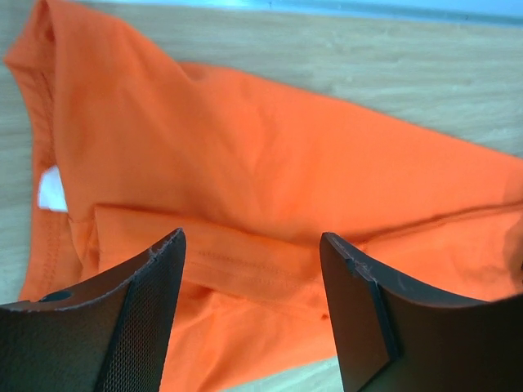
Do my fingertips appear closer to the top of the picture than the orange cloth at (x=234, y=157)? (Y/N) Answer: N
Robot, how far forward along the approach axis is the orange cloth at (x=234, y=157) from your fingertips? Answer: Approximately 0.073 metres
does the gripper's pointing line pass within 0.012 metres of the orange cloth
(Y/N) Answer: N
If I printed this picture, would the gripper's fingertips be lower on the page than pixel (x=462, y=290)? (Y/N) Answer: N
